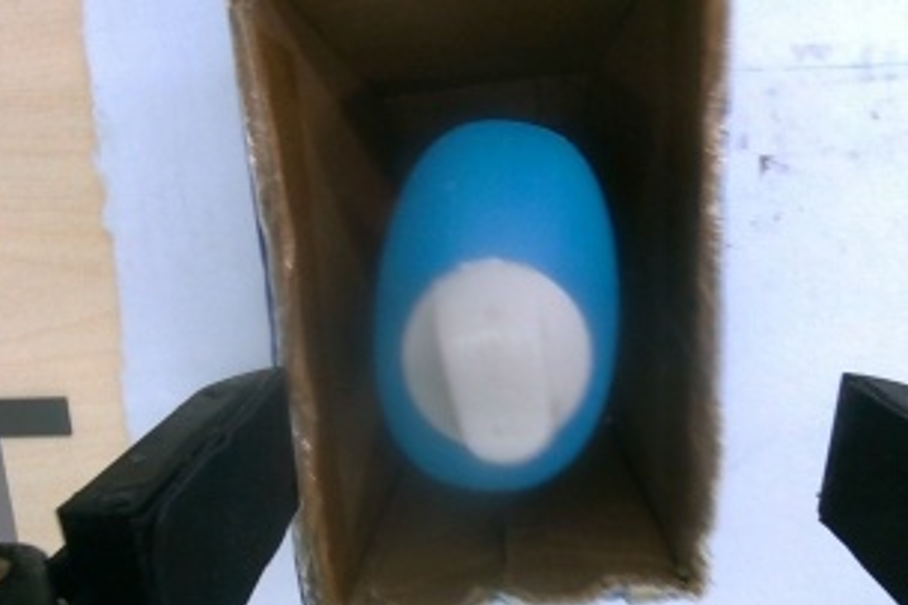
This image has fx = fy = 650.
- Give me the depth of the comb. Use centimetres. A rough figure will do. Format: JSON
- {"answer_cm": null}
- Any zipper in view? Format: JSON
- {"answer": false}
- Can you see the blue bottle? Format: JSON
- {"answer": true}
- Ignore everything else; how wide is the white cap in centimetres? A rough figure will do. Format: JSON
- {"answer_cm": 3}
